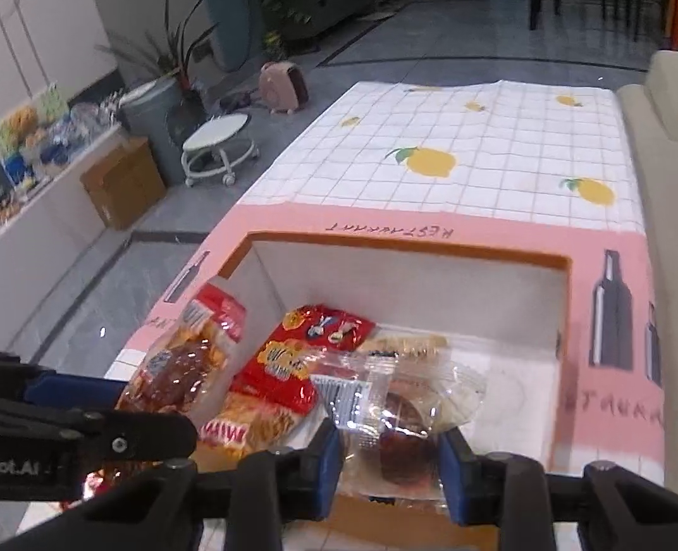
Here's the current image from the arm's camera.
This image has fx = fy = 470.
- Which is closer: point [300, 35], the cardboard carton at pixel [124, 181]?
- Looks like the cardboard carton at pixel [124, 181].
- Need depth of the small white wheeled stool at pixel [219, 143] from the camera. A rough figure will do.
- Looks like 5 ft.
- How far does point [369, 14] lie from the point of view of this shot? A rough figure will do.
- Estimated at 12 ft.
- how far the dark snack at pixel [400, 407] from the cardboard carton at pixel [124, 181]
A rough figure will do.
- roughly 6 ft
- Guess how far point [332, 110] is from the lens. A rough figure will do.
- Looks like 3 ft.
